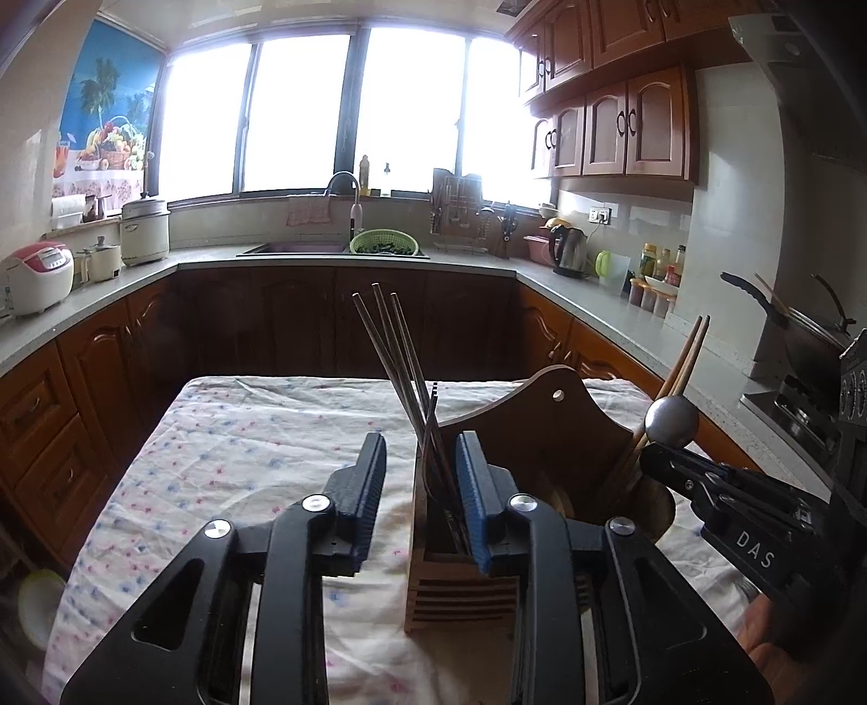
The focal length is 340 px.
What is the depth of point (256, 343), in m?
1.301
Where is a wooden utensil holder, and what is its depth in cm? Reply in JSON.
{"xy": [460, 585], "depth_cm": 14.2}
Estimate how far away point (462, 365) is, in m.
1.441
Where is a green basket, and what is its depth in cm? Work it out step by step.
Pixel: (385, 241)
Endpoints: (351, 241), (417, 243)
Apparent span = √((417 − 351)² + (243 − 241)²) = 66 px
Physical span ≈ 30.5 cm
Distance from the camera = focal length × physical span ÷ apparent span = 340 × 30.5 ÷ 66 = 157.1 cm
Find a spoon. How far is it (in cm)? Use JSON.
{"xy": [671, 420], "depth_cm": 14.8}
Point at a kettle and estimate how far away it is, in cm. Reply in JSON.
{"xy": [569, 252], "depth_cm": 132.9}
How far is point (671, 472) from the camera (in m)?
0.126
